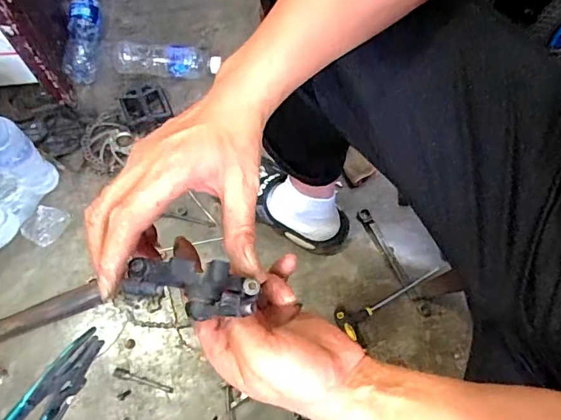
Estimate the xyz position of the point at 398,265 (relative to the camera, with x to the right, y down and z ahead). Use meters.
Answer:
(0.211, 0.099, 0.833)

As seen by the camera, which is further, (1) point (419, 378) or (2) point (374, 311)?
(2) point (374, 311)

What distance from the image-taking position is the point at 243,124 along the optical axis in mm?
328

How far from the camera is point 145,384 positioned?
29.76 inches

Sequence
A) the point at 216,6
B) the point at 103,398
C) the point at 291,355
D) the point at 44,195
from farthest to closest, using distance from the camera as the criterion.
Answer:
the point at 216,6 → the point at 44,195 → the point at 103,398 → the point at 291,355

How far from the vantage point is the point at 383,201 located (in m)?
0.885

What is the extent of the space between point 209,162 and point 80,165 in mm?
679

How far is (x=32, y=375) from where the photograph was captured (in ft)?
2.542

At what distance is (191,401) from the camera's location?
75.5cm

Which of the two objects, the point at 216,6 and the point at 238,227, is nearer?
the point at 238,227

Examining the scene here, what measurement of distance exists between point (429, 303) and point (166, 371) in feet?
1.506

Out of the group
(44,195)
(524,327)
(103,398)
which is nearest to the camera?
(524,327)

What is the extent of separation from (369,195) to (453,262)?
423mm

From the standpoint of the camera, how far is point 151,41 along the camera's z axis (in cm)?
100.3

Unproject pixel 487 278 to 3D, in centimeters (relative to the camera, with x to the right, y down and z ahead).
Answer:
(19.5, 6.5, 44.0)

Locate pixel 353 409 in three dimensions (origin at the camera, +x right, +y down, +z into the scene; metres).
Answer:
(0.049, 0.133, 0.308)

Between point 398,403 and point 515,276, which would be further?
point 515,276

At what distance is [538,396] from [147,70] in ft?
2.944

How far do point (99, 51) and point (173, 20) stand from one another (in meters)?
0.175

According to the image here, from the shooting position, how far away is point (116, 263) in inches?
11.23

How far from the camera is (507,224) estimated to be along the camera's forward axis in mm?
422

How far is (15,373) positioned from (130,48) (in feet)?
2.071

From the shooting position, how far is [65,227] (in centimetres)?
85.6
